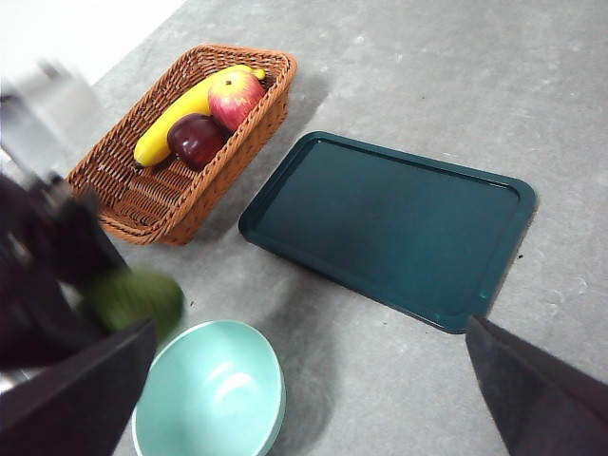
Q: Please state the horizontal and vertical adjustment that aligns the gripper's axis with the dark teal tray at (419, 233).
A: right 101 mm and down 80 mm
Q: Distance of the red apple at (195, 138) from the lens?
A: 492 mm
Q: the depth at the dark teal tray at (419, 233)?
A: 404 mm
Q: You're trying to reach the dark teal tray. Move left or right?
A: right
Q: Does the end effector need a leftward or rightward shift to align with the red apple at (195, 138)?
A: left
